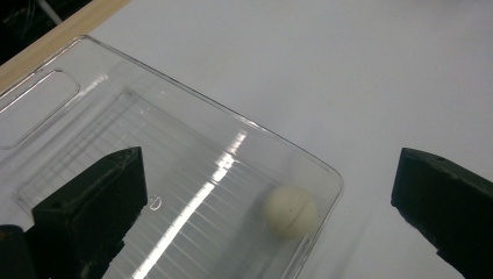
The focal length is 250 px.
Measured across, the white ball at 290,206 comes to 3.7 cm.
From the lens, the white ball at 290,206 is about 17.7 cm away.
